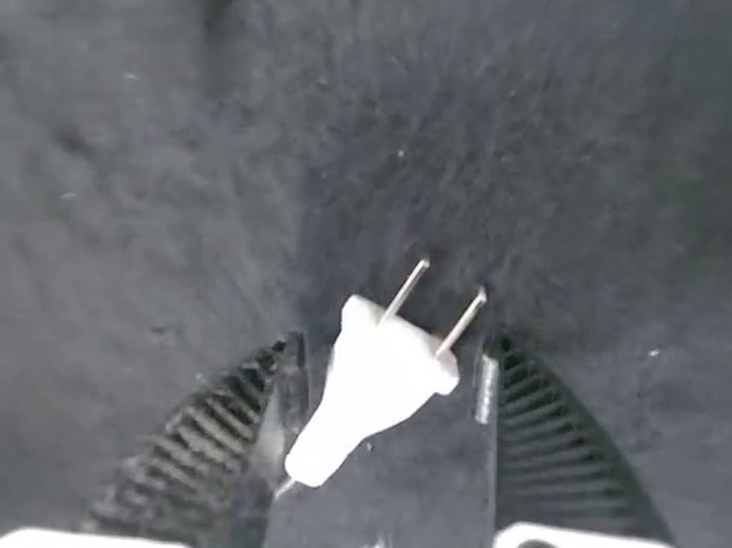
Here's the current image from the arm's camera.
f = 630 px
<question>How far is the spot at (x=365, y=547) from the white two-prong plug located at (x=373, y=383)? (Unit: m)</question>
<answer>Measured in 3D, the distance from the spot at (x=365, y=547) to the white two-prong plug located at (x=373, y=383) is 0.062 meters.</answer>
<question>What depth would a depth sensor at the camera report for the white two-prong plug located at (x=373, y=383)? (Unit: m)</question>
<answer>The picture puts the white two-prong plug located at (x=373, y=383) at a depth of 0.115 meters.</answer>
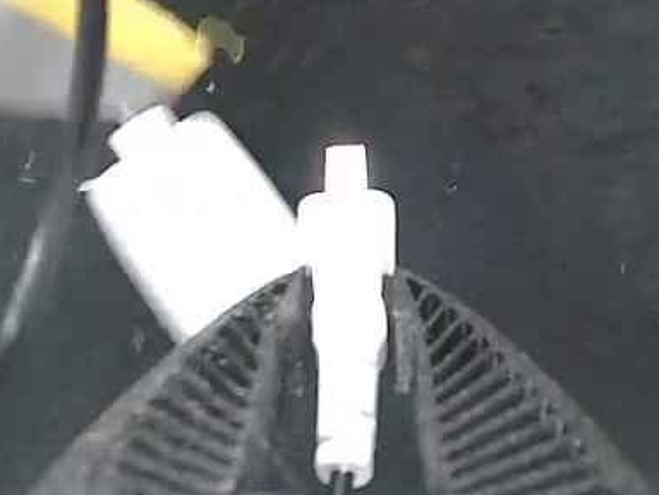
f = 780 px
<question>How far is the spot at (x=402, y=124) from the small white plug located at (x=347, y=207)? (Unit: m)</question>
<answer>Measured in 3D, the distance from the spot at (x=402, y=124) to the small white plug located at (x=347, y=207) is 0.052 meters.</answer>
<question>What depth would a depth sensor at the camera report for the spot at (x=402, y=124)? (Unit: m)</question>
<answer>The picture puts the spot at (x=402, y=124) at a depth of 0.170 meters.</answer>
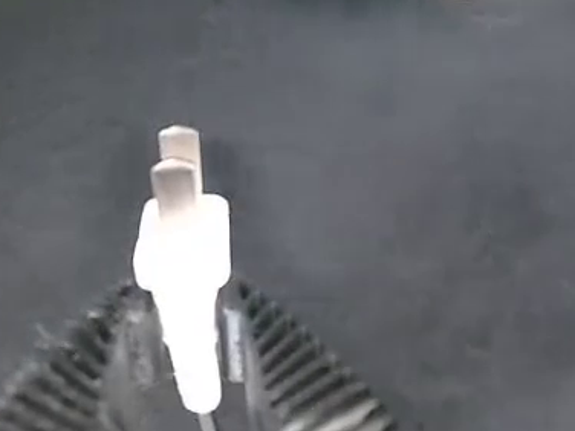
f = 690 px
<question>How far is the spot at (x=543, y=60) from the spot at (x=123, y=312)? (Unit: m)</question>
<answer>Measured in 3D, the distance from the spot at (x=543, y=60) to the spot at (x=123, y=312) is 0.085 meters.</answer>
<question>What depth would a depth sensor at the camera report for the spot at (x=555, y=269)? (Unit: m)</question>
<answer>The picture puts the spot at (x=555, y=269) at a depth of 0.148 meters.</answer>
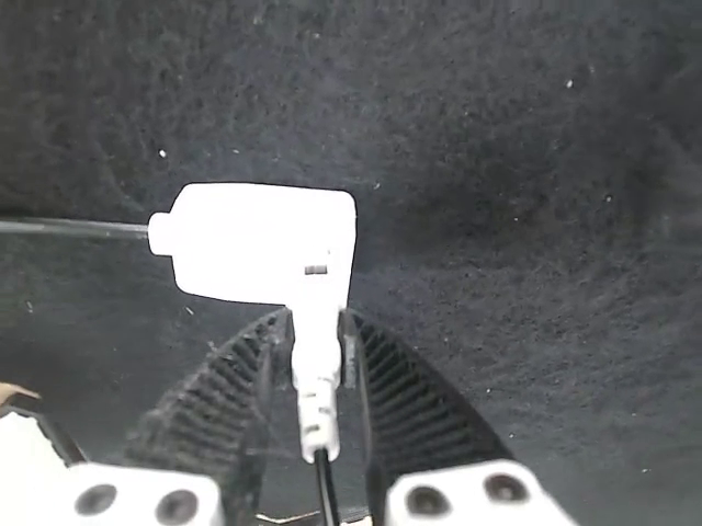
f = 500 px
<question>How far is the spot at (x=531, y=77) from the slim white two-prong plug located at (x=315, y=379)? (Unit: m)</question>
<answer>Measured in 3D, the distance from the spot at (x=531, y=77) to the slim white two-prong plug located at (x=315, y=379) is 0.086 meters.</answer>
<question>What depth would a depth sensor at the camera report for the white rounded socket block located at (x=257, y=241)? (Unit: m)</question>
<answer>The picture puts the white rounded socket block located at (x=257, y=241) at a depth of 0.131 meters.</answer>
